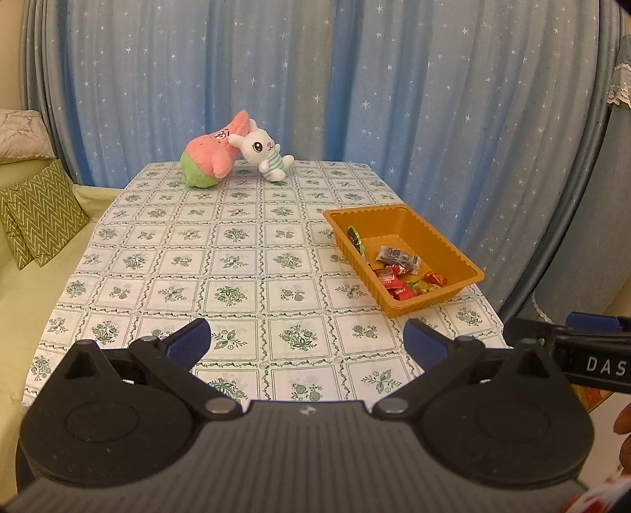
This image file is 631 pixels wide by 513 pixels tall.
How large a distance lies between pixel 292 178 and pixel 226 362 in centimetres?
59.8

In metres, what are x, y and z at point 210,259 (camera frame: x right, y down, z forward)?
(-0.178, 0.017, 0.522)

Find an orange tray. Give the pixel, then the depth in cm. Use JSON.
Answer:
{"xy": [454, 253], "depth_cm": 50.2}

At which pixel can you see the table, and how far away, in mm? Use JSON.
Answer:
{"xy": [237, 253], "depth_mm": 545}

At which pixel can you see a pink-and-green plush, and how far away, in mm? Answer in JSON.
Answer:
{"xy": [209, 162], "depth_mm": 684}

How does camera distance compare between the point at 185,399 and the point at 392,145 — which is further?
the point at 392,145

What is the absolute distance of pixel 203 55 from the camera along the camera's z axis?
2.865 feet

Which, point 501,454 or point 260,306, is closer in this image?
point 501,454

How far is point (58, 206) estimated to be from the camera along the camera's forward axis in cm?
94.4

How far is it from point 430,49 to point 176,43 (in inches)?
35.84

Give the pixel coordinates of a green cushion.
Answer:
(40, 213)

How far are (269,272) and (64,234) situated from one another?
111.1cm

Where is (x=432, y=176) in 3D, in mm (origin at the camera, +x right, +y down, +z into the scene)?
(485, -285, 1046)

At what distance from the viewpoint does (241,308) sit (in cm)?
43.8

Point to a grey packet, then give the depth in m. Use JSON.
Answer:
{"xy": [398, 257], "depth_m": 0.539}

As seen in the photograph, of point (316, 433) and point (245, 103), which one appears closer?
point (316, 433)

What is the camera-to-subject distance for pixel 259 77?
0.893m

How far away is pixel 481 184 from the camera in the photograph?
1.065m

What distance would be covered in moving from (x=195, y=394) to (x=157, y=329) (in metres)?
0.380

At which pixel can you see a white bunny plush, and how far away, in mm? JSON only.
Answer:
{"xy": [264, 152], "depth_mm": 749}

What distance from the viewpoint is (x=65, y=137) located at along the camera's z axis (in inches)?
39.13

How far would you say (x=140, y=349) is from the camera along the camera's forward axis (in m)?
0.081

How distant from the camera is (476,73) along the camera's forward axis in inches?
29.85
